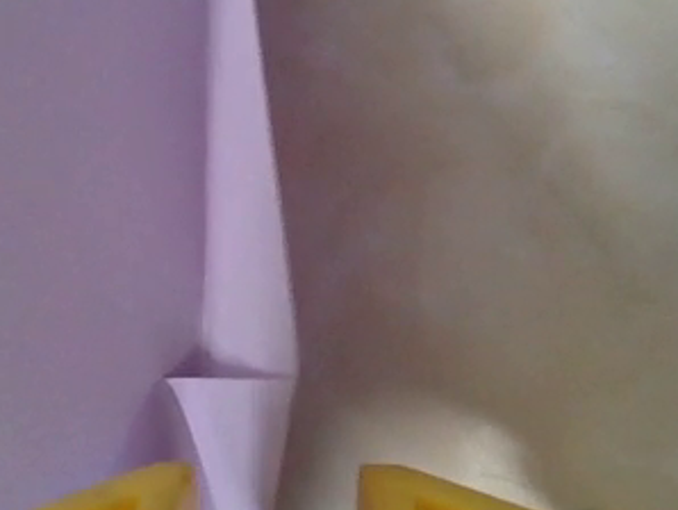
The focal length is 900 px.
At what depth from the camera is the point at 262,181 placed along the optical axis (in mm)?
121

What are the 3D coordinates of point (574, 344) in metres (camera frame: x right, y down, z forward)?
(0.025, 0.009, 0.097)

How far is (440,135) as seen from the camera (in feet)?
0.34

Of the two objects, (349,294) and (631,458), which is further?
(349,294)

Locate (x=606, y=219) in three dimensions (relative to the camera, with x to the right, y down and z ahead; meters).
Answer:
(0.027, -0.004, 0.093)

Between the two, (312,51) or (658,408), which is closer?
(658,408)

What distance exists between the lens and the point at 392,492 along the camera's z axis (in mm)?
85

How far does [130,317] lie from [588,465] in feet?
0.20

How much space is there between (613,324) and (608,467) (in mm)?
15

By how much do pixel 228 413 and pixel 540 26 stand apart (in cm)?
6.6

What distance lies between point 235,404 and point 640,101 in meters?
0.07

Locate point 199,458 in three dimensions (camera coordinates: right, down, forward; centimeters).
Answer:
(-2.0, 2.9, 12.9)

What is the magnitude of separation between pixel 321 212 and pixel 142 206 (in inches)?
0.93

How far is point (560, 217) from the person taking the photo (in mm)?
96

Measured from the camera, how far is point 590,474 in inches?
3.89

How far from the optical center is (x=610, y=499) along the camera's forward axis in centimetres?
9.8

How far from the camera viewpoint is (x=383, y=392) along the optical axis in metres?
0.12

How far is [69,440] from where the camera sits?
0.391ft

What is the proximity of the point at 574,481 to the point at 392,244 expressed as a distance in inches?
1.31

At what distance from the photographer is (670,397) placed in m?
0.09
